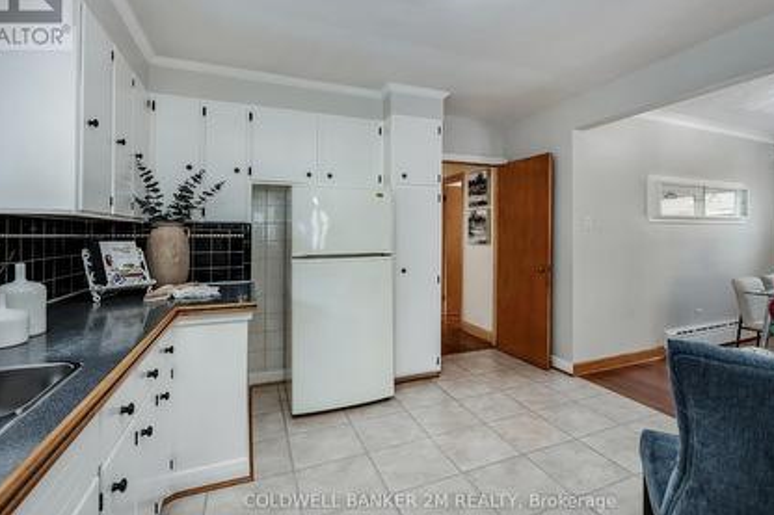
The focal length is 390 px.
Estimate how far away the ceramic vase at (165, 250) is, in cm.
245.1
